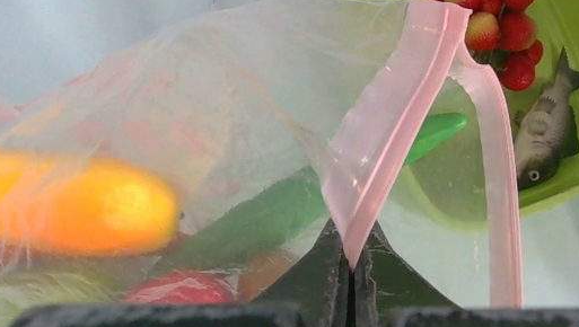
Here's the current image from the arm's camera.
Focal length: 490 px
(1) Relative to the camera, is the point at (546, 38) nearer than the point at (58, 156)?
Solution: No.
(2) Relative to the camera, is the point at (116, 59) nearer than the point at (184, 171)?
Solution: No.
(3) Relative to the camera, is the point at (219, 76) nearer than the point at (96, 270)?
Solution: No.
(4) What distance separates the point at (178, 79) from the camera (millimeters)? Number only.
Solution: 359
